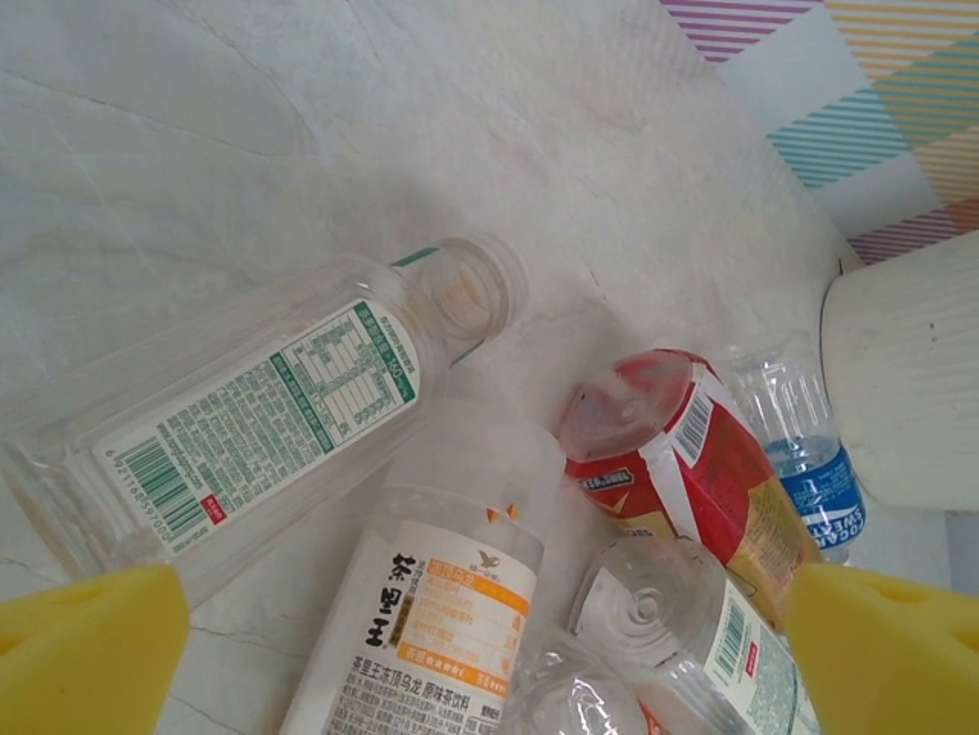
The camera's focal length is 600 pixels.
Prompt: What are the components, in centimeters, of the vector that starts at the fingertips and ends at the green-and-white label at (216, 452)? Use camera axes x right, y down, z forward.
Response: (-5.7, -1.8, 3.3)

Prompt: How is the blue-labelled bottle positioned relative to the camera? Give its x, y, z in centimeters, where the axes are x right, y down, z forward.
Response: (15.9, 0.3, 32.4)

